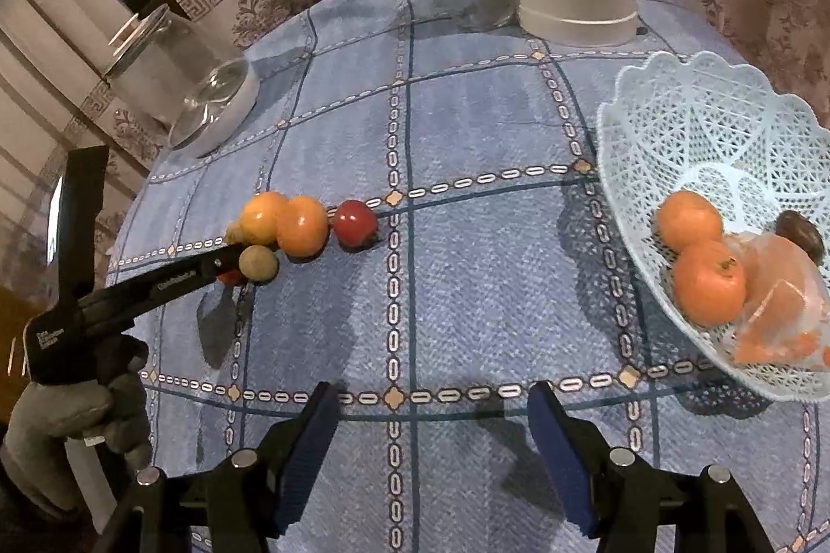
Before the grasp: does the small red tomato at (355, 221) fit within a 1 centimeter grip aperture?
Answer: no
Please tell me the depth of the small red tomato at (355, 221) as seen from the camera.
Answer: 21.0 centimeters
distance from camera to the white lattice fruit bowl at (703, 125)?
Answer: 16.4 centimeters
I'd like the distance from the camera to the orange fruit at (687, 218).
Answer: 13.7 centimeters
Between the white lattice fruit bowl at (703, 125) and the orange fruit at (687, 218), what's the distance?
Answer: 10.2 centimeters
